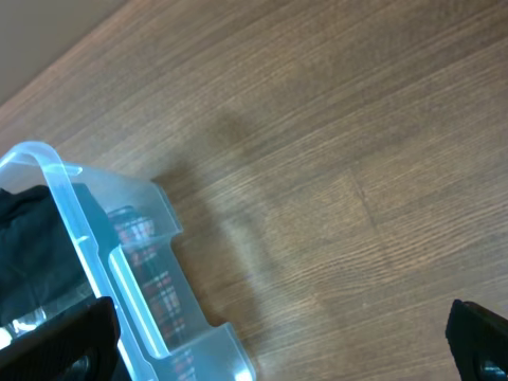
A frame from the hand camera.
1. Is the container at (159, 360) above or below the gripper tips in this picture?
below
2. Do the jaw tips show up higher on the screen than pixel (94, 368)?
yes
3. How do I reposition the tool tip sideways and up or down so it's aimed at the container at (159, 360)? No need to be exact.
left by 9 cm, then down by 13 cm
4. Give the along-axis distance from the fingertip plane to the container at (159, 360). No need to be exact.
9 cm
